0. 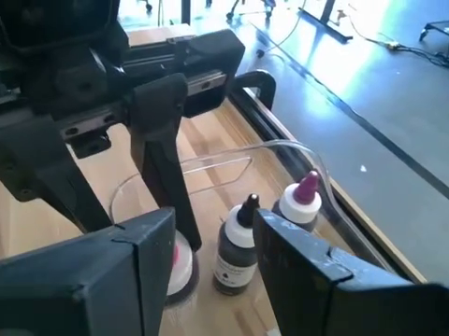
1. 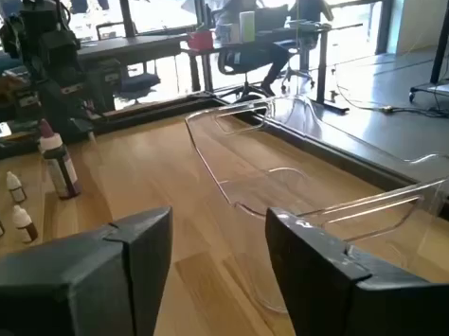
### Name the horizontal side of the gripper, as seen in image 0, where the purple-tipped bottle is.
right

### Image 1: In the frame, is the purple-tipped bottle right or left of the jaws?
left

